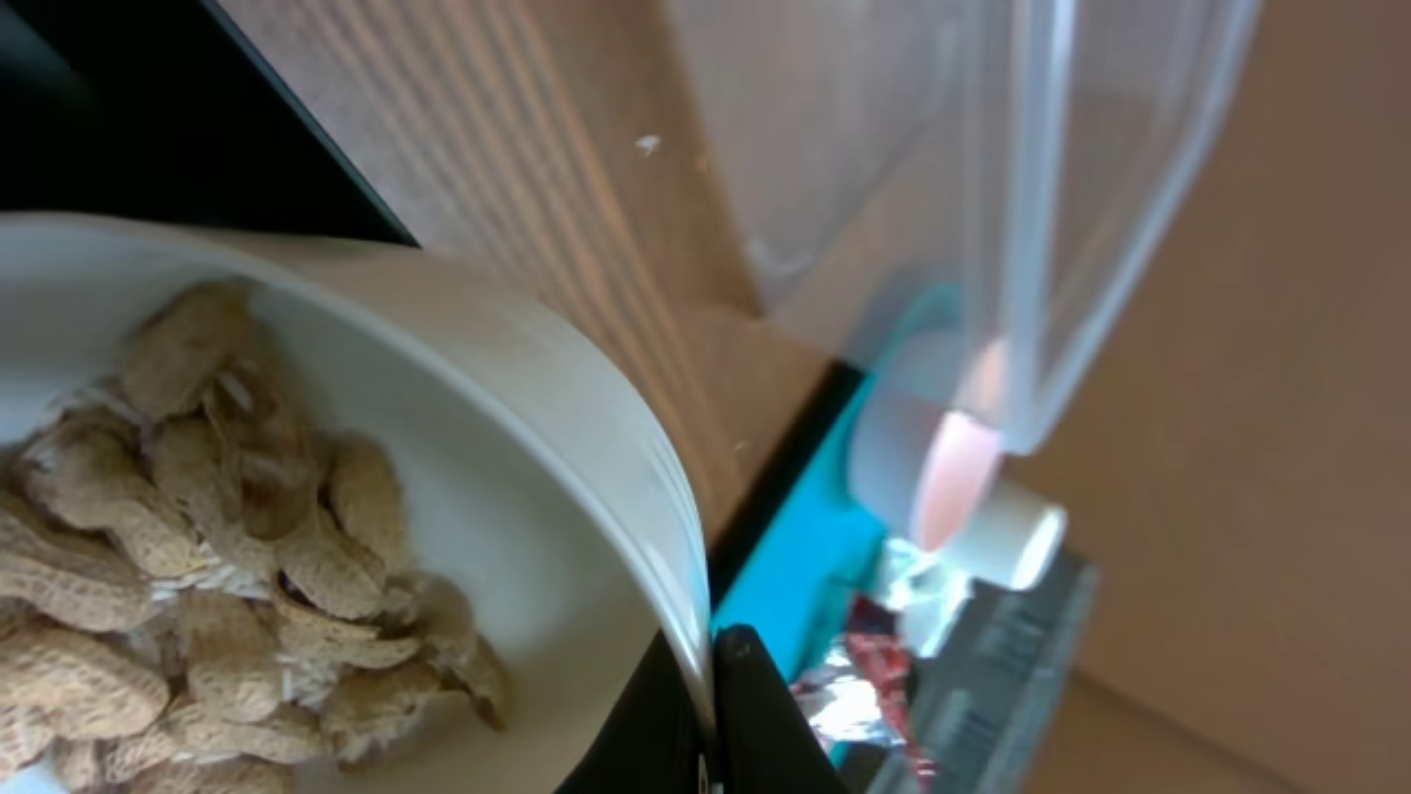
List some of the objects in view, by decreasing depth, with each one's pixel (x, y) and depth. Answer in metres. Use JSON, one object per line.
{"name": "red candy wrapper", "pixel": [858, 691], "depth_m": 0.397}
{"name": "clear plastic container", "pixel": [999, 177], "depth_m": 0.139}
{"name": "peanut", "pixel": [367, 711], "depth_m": 0.126}
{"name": "peanut", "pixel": [289, 735], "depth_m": 0.122}
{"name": "peanut", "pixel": [122, 759], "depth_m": 0.115}
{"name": "peanut", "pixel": [234, 673], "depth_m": 0.115}
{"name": "peanut", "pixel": [89, 689], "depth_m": 0.107}
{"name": "peanut", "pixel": [190, 464], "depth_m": 0.105}
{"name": "peanut", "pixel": [71, 581], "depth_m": 0.103}
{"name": "peanut", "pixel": [84, 475], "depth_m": 0.100}
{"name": "peanut", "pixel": [186, 345], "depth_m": 0.099}

